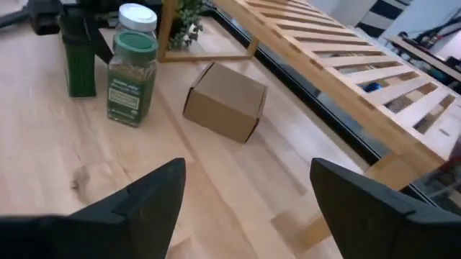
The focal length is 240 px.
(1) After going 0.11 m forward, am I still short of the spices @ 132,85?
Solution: yes
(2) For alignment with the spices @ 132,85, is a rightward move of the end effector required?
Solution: no
